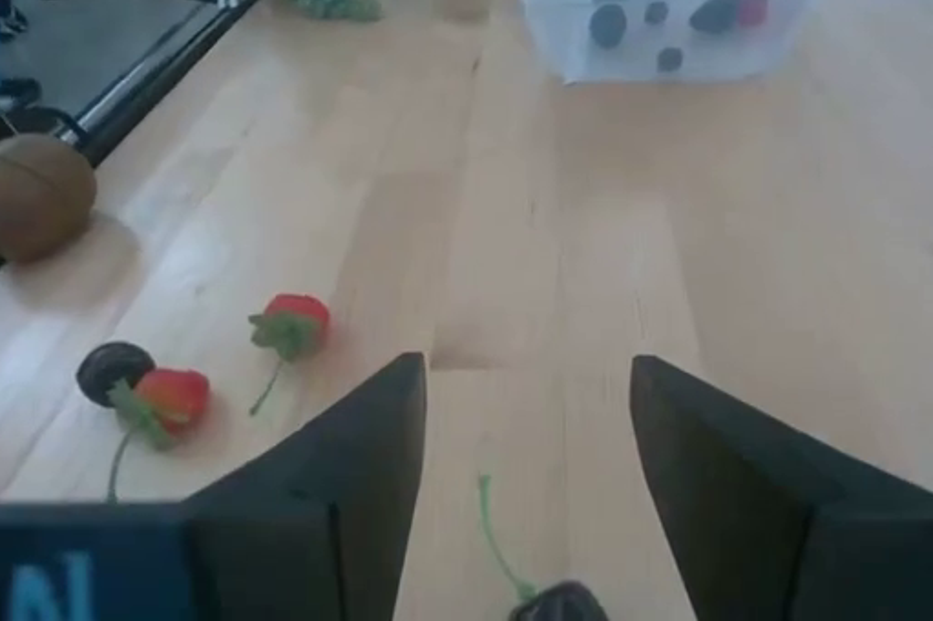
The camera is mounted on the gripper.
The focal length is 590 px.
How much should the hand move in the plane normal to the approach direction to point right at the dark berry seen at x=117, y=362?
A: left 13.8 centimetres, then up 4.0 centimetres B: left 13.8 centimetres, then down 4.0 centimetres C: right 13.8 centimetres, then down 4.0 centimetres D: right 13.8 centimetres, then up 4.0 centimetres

B

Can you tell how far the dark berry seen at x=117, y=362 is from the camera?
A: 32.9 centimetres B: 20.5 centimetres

B

